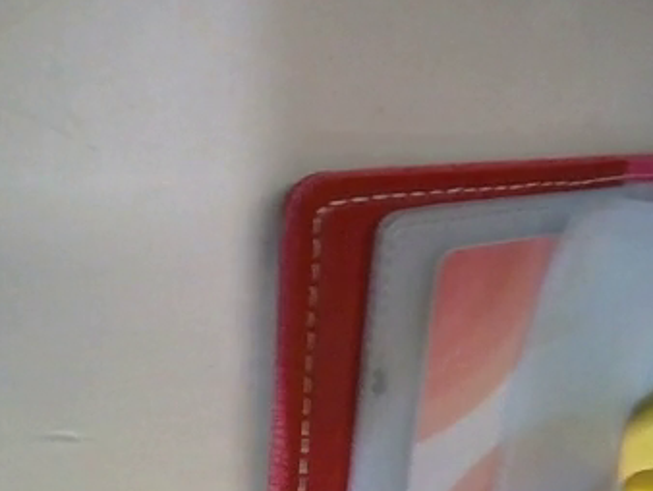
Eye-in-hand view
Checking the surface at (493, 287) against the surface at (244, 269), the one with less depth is the surface at (244, 269).
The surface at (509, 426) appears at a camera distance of 12.3 cm.
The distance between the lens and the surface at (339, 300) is 9.7 cm.
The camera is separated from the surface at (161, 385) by 9.0 cm.
